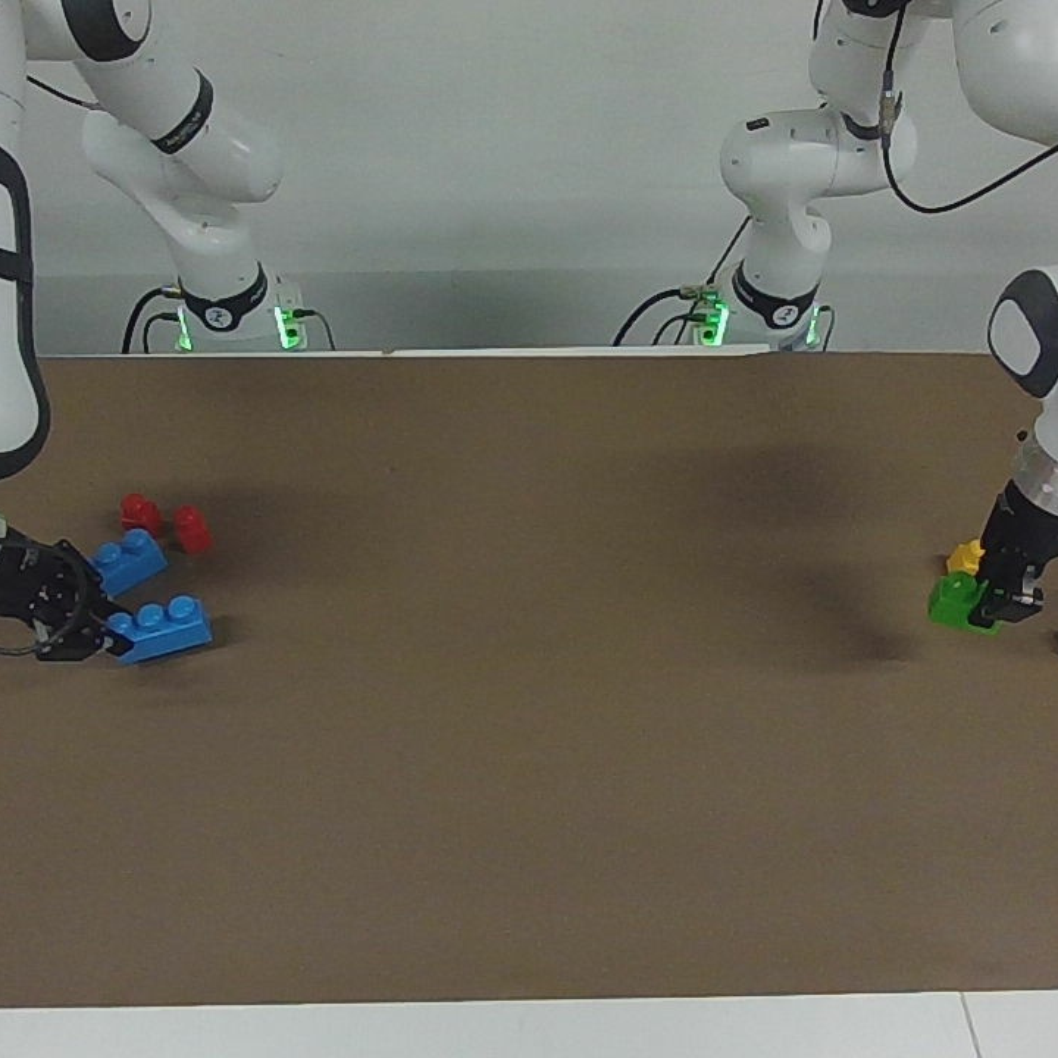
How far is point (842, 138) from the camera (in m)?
1.11
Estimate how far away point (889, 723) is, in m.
0.94
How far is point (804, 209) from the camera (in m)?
1.18
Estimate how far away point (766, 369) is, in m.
1.24
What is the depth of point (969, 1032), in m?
0.77
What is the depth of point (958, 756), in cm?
91.7
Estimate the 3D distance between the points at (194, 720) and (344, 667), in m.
0.16
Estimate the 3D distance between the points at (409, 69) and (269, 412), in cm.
75.3
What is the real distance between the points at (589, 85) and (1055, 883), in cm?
139.6
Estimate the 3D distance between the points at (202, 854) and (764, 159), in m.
1.01
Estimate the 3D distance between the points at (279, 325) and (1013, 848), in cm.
113.7
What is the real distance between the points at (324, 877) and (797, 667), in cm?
53.2
